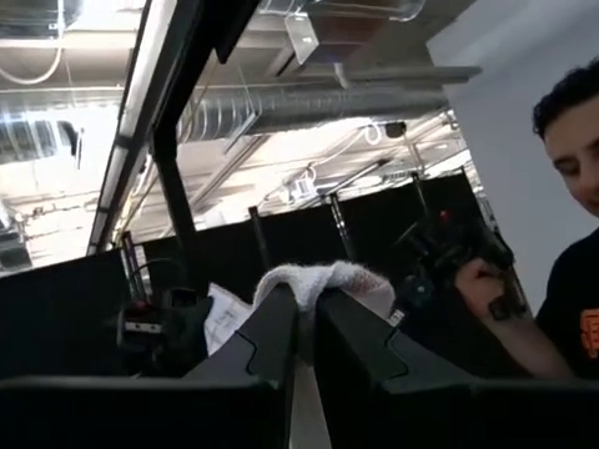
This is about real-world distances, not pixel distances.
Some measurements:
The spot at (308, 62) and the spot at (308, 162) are 6.1 ft apart.
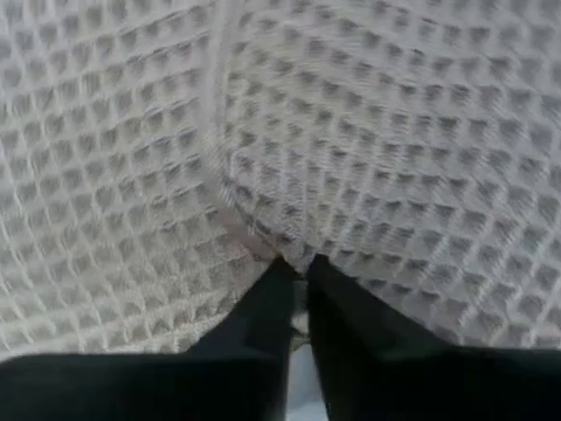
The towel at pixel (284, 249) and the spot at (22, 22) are 0.3 ft apart.
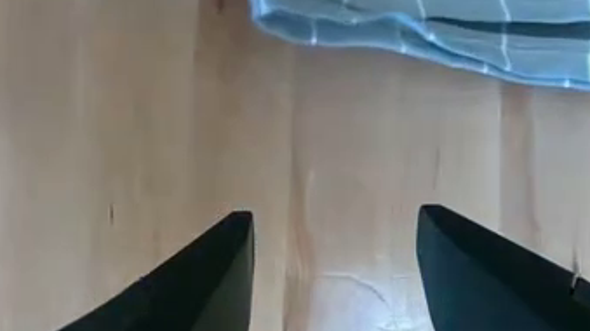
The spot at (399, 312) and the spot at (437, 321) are 0.5 ft apart.
